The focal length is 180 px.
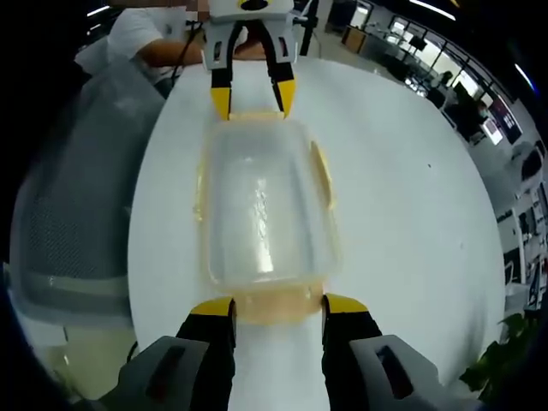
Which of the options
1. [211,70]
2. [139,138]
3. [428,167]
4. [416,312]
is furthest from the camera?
[428,167]

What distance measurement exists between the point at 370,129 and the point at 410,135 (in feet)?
0.528

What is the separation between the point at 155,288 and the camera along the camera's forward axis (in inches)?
6.58

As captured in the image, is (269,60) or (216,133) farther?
(216,133)

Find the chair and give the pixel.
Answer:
[77, 197]

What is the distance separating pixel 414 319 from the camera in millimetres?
181

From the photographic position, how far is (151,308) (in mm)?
156

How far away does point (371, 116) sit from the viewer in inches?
13.73

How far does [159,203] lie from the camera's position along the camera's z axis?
207mm

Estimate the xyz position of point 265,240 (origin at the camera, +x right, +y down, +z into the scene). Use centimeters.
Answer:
(-1.4, 3.3, 20.7)

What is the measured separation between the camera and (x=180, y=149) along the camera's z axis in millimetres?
243

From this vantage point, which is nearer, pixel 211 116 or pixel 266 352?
pixel 266 352

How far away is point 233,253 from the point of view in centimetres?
19.7

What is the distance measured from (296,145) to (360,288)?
22.4cm

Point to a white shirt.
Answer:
(150, 39)

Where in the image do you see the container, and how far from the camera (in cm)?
(262, 214), 21.8 cm

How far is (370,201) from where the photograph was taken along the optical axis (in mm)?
248

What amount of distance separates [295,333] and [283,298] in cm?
9.4

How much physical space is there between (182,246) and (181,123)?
22.0 cm

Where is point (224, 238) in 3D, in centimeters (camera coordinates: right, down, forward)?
(-6.0, 3.1, 20.2)
